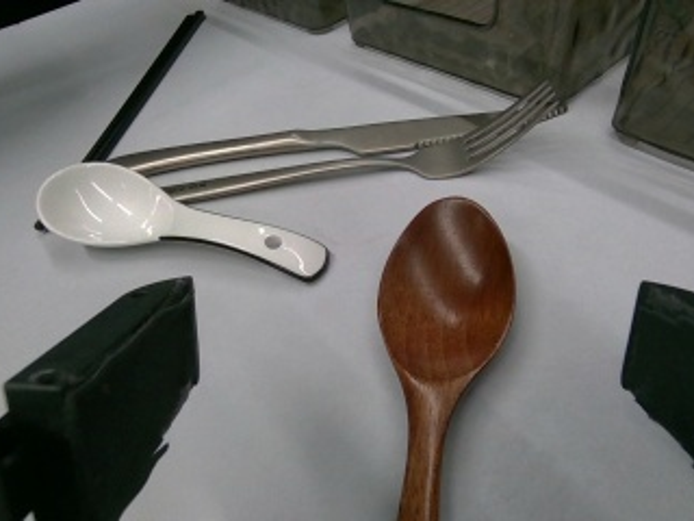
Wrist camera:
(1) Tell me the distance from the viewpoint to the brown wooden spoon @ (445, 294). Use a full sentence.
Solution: The brown wooden spoon @ (445, 294) is at a depth of 144 millimetres.
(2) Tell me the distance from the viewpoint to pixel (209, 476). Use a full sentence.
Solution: Pixel (209, 476) is at a depth of 132 millimetres.
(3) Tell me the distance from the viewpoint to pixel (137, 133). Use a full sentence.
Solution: Pixel (137, 133) is at a depth of 275 millimetres.
